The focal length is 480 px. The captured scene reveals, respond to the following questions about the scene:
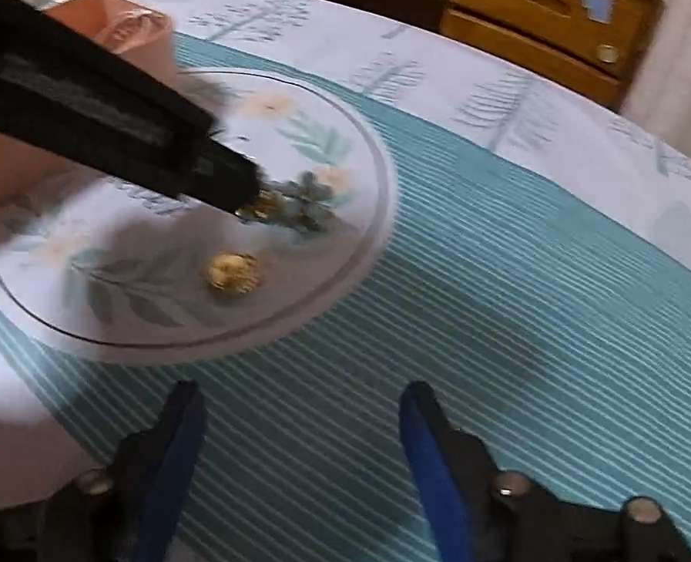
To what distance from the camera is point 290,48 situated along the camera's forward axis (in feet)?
0.97

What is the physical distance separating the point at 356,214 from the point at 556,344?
9.9 centimetres

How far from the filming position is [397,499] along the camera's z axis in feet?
0.43

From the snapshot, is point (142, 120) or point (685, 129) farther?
point (685, 129)

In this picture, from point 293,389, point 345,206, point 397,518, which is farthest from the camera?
point 345,206

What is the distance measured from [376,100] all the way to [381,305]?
0.477 ft

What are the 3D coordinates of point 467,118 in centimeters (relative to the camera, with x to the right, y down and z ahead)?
(7.4, -9.6, 26.3)

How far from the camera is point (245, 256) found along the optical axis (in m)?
0.18

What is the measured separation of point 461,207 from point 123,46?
223 millimetres

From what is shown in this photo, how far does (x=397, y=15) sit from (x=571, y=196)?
0.73 meters

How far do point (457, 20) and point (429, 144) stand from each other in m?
0.66

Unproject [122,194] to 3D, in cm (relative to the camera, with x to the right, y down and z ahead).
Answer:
(-9.9, -3.9, 19.2)

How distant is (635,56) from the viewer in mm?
617

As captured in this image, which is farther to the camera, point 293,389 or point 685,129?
point 685,129

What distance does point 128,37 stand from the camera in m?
0.24

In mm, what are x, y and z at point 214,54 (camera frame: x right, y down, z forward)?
(-86, -152, 282)

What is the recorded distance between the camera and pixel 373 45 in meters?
0.31

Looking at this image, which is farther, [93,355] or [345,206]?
[345,206]

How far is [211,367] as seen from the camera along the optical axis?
0.15 metres

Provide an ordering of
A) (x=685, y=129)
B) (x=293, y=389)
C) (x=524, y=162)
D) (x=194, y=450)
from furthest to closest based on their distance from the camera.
(x=685, y=129) → (x=524, y=162) → (x=293, y=389) → (x=194, y=450)

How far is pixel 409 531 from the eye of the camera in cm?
12.4

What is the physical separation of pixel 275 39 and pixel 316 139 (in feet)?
0.42

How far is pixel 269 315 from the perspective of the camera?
0.537ft
